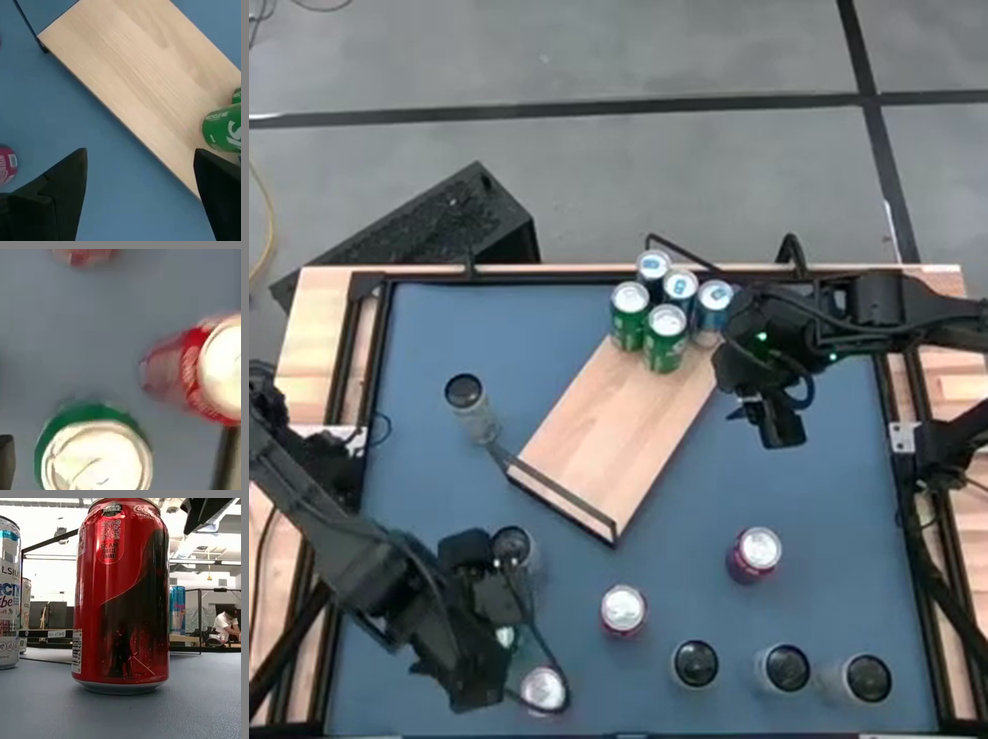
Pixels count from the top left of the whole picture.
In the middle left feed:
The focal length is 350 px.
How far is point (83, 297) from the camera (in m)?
0.294
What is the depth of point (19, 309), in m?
0.287
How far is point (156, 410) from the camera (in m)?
0.305
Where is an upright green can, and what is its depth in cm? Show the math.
Pixel: (95, 466)
Opposite edges: (34, 462), (152, 462)
Size in pixels = 152 - 34 = 118 px
Actual size ~ 6.0 cm
Distance = focal length * actual size / size in pixels = 350 * 6.0 / 118 = 17.8 cm
